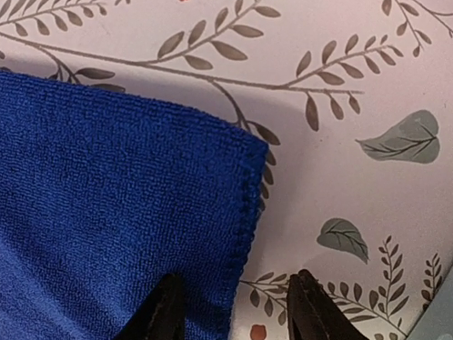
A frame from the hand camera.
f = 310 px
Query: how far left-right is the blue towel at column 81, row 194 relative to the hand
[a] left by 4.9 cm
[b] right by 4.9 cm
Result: [a] left by 4.9 cm
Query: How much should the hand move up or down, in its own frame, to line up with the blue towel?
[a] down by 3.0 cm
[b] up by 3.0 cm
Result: [b] up by 3.0 cm
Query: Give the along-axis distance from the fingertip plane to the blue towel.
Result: 0.9 cm
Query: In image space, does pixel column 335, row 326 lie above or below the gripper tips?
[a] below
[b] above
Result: [a] below
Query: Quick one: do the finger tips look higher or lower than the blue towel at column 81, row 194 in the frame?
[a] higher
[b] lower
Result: [b] lower
